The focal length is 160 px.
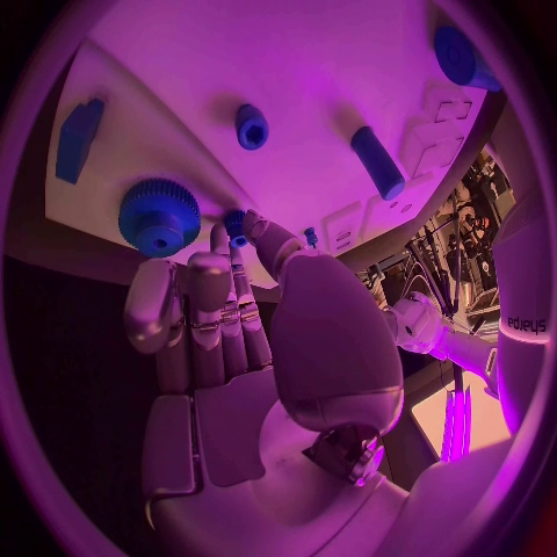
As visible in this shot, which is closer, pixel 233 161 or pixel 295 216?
pixel 233 161

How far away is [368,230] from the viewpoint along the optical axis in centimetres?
23.3

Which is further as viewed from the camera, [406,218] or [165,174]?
[406,218]

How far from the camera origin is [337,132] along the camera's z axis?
73 mm

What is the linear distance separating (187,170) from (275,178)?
0.057m

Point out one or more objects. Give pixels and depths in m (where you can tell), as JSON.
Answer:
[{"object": "small blue peg", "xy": [236, 219], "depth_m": 0.119}, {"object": "blue ring", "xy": [252, 127]}, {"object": "blue gear", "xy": [159, 215], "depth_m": 0.078}, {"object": "blue block", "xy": [79, 140]}]

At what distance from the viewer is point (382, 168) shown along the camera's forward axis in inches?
2.58

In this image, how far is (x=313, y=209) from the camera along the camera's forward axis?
0.498 ft

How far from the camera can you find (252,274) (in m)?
0.252

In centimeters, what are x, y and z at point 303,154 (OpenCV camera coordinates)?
(1.8, -6.1, 8.4)

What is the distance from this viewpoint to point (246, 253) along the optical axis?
187 mm

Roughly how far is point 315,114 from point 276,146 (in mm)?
25

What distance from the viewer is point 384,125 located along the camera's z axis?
6.9 centimetres

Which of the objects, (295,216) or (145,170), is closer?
(145,170)

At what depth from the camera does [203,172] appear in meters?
0.083

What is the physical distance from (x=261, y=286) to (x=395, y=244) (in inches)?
17.50

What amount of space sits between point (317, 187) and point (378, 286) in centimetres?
168.0

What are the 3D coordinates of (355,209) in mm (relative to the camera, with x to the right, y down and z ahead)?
(97, -65, 164)
